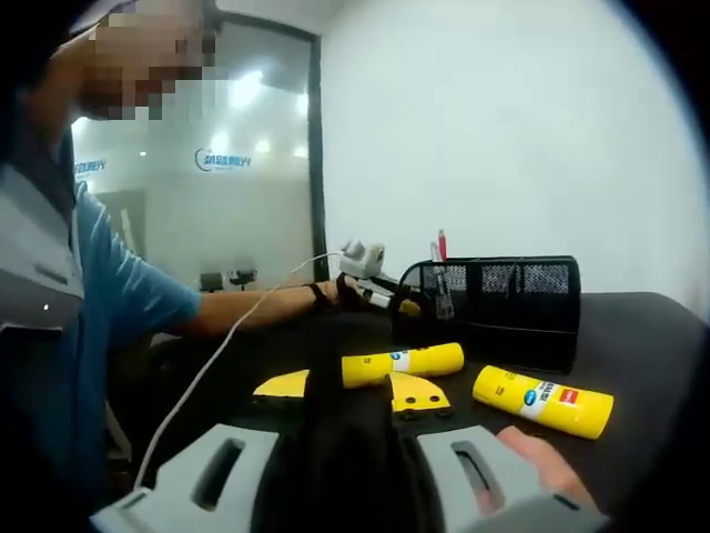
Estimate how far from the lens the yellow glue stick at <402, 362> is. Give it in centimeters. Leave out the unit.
19.0
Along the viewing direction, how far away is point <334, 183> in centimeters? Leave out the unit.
97.1
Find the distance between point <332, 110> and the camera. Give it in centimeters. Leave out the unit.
93.8
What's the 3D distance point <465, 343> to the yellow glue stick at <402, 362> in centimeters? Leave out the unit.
9.3
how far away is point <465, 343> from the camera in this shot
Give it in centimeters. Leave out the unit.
23.1
